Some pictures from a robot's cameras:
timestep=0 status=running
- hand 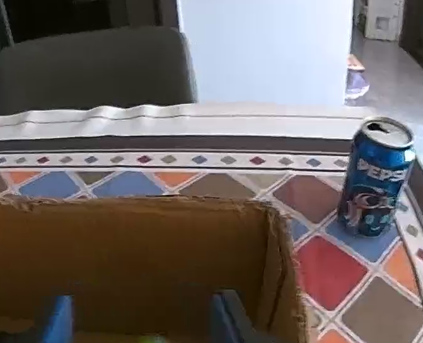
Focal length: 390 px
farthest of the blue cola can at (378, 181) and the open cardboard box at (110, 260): the blue cola can
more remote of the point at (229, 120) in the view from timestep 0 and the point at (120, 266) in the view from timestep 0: the point at (229, 120) in the view from timestep 0
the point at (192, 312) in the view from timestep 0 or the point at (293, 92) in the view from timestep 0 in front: the point at (192, 312) in the view from timestep 0
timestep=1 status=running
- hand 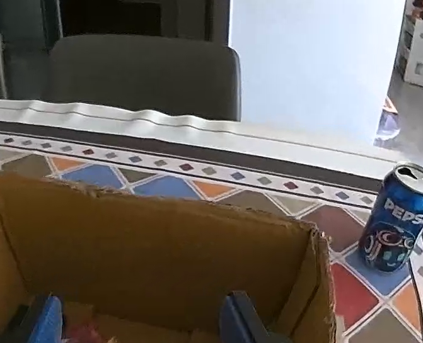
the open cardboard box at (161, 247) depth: 25.1 centimetres
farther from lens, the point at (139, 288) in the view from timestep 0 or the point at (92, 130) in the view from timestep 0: the point at (92, 130) in the view from timestep 0
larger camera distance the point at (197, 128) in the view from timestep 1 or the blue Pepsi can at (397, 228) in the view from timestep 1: the point at (197, 128) in the view from timestep 1
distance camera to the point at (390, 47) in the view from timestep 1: 121.5 centimetres
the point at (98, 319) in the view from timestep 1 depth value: 30.9 centimetres
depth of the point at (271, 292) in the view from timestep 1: 25.8 centimetres
